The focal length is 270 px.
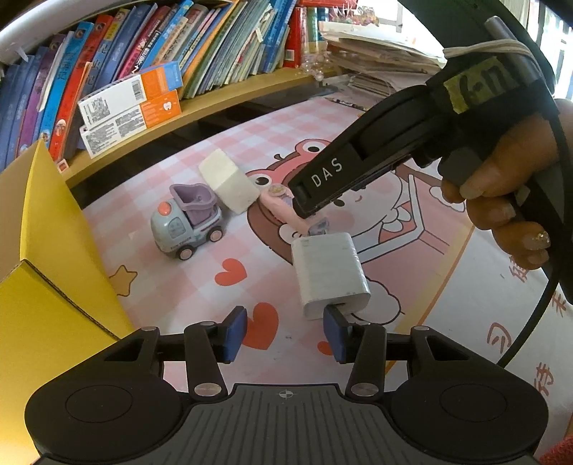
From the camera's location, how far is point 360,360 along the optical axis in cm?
7.4

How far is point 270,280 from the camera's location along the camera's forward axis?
0.632 feet

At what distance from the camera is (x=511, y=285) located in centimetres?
17.4

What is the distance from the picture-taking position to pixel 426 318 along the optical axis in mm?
165

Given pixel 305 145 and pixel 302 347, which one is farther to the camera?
pixel 305 145

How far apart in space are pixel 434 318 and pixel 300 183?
0.440 ft

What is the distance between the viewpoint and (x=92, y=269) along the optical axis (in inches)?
6.17

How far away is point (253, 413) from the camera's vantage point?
0.170 ft

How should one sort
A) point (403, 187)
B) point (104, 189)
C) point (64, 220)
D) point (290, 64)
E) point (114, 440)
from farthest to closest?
point (290, 64) > point (104, 189) > point (403, 187) > point (64, 220) > point (114, 440)

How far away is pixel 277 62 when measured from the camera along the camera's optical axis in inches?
17.26

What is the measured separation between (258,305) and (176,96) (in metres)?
0.307

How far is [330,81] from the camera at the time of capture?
426 mm

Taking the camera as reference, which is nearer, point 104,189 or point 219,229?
point 219,229

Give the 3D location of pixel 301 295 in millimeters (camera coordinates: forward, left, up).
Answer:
(158, -8, -29)

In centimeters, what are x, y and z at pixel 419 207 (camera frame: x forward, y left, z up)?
(23.8, -12.9, 3.9)

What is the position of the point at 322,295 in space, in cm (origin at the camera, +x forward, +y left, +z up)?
(15.3, -2.1, -2.8)

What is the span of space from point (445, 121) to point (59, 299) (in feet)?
0.538

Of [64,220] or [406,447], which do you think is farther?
[64,220]

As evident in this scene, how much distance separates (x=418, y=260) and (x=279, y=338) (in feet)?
0.414

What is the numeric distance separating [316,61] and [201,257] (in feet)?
1.580

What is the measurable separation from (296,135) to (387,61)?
23.9 centimetres

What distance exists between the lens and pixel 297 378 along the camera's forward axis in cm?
14.6

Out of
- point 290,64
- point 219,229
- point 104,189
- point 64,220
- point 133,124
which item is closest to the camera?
point 64,220
